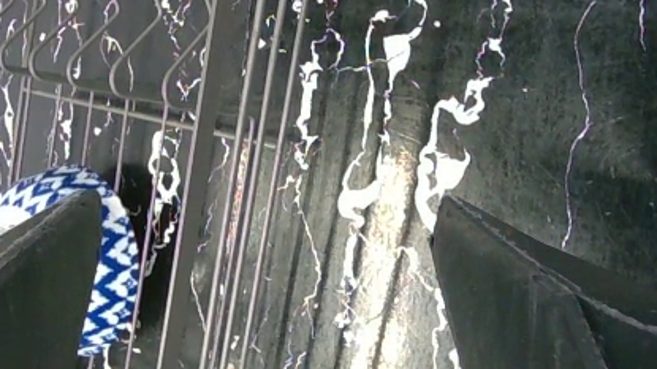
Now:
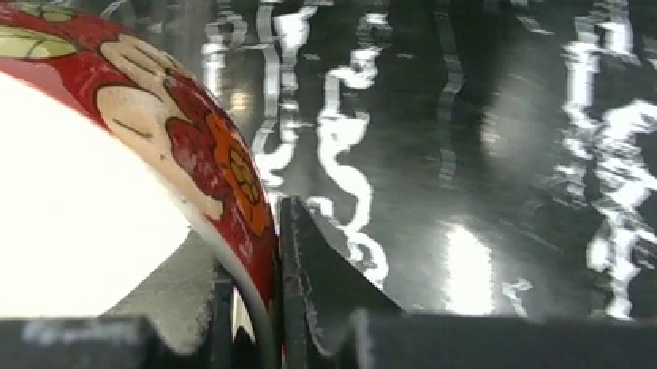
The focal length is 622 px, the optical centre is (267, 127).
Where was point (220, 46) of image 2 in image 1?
[316, 66]
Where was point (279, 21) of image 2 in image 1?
[385, 42]
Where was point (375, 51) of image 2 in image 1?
[487, 81]
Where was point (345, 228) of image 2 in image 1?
[431, 287]
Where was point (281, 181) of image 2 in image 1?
[363, 221]
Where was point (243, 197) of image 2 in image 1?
moved
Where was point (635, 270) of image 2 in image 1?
out of view
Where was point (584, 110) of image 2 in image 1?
out of view
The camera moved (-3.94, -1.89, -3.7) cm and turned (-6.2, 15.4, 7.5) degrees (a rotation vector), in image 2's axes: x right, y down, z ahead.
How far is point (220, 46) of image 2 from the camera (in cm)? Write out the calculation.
In image 1: (316, 66)
Lens distortion: small
Without the rotation = (316, 66) rotated by (6.2, -15.4, -7.5) degrees = (134, 0)
Shift in x = 134 − 220 = -86 px
Pixels from centre = 134 − 267 = -133 px
Depth = (focal length × move right − pixels from centre × move ahead) ÷ shift = (622 × (-3.94) − (-133) × (-3.7)) ÷ (-86) = (-2450.68 − 492.1) ÷ (-86) = -2942.78 ÷ (-86) = 34.2 cm
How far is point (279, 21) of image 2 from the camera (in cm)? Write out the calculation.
In image 1: (385, 42)
Lens distortion: small
Without the rotation = (385, 42) rotated by (6.2, -15.4, -7.5) degrees = (201, -31)
Shift in x = 201 − 279 = -78 px
Pixels from centre = 201 − 267 = -66 px
Depth = (focal length × move right − pixels from centre × move ahead) ÷ shift = (622 × (-3.94) − (-66) × (-3.7)) ÷ (-78) = (-2450.68 − 244.2) ÷ (-78) = -2694.88 ÷ (-78) = 34.5 cm
